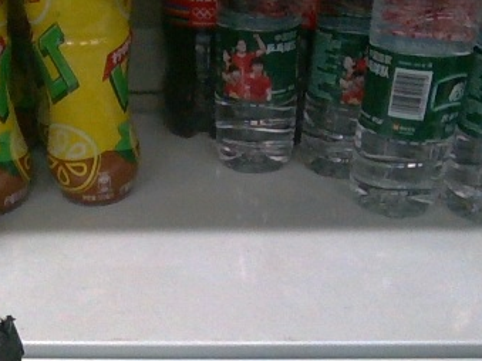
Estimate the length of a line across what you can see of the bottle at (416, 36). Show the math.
Actual size ≈ 6.1 cm
Opposite edges: (371, 28), (473, 46)
Size in the image = √((473 − 371)² + (46 − 28)²) = 104 px
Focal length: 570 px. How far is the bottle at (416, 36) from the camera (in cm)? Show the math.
Distance from the camera = focal length × actual size ÷ size in the image = 570 × 6.1 ÷ 104 = 33.4 cm
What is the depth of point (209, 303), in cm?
32.3
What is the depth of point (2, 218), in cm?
39.9
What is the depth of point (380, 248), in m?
0.37
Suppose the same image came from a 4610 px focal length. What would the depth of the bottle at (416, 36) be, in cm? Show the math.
Distance from the camera = focal length × actual size ÷ size in the image = 4610 × 6.1 ÷ 104 = 270.4 cm
